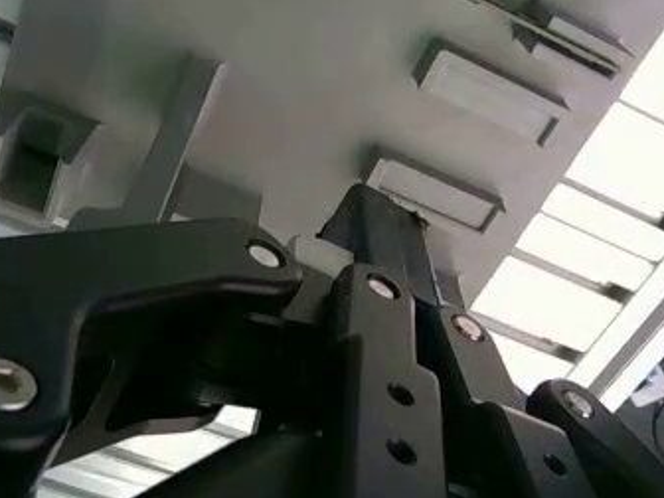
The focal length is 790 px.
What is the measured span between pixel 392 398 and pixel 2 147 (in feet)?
0.74

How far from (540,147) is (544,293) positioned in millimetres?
78

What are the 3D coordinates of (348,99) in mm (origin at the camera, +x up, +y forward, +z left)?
(57, 301, -6)

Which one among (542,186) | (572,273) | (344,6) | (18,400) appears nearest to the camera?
(18,400)

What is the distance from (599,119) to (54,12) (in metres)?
0.21

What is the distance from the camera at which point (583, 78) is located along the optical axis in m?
0.30

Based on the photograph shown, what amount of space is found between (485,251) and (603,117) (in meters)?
0.07

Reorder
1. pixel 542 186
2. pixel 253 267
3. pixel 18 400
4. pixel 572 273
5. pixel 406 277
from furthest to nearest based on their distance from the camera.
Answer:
pixel 572 273 → pixel 542 186 → pixel 406 277 → pixel 253 267 → pixel 18 400

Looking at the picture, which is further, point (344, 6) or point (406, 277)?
point (344, 6)

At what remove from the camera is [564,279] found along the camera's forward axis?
0.35 m

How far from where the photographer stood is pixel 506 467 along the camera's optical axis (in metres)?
0.10

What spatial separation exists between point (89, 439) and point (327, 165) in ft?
0.74

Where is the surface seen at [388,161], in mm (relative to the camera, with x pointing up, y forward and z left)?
(34, 305, -22)

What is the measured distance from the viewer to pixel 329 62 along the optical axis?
294mm

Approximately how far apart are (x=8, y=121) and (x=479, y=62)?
0.562 ft

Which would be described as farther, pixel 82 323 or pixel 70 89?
pixel 70 89

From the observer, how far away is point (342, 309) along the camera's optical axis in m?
0.11

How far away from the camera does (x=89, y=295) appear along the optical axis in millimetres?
90

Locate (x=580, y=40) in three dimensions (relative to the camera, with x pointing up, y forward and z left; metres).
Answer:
(0.074, 0.282, -0.088)

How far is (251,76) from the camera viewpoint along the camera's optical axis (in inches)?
11.67

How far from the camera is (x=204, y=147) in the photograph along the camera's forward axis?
1.021ft

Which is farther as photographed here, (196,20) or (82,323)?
(196,20)

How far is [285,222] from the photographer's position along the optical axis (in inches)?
12.97
